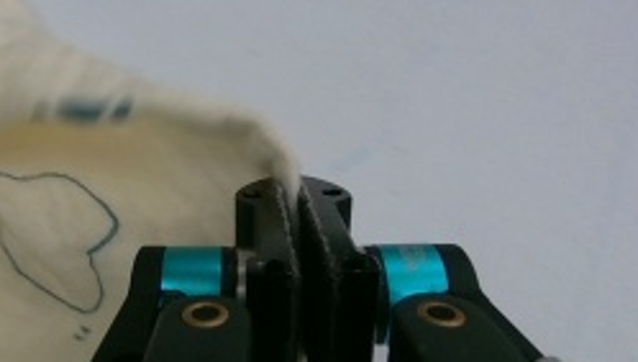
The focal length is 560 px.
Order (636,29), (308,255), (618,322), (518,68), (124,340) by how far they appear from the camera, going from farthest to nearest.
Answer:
(636,29)
(518,68)
(618,322)
(308,255)
(124,340)

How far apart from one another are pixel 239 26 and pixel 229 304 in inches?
5.40

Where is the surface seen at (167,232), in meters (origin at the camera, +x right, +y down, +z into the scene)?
(-0.034, 0.012, 0.122)

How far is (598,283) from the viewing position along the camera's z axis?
16.9cm

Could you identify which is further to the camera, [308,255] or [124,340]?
[308,255]

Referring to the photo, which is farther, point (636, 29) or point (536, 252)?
point (636, 29)

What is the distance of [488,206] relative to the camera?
17.4cm

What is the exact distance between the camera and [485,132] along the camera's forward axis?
0.625 feet

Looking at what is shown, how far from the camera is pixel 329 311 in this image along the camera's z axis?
8.0cm

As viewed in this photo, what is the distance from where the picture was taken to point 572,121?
0.203 meters

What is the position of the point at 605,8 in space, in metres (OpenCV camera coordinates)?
(0.111, -0.067, 0.242)

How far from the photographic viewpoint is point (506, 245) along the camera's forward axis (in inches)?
6.64

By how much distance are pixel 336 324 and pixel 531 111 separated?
0.477 ft

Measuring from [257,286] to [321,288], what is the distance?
1.0 cm

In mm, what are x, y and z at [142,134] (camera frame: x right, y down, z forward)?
(-43, -11, 131)

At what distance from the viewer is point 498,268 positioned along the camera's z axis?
0.164 metres

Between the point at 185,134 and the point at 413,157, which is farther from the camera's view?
the point at 413,157

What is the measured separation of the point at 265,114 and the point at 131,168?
0.055 m

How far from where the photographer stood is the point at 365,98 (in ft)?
0.610

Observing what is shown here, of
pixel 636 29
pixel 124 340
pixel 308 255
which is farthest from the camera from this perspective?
pixel 636 29

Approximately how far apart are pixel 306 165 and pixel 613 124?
111mm

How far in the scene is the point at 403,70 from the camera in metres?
0.197
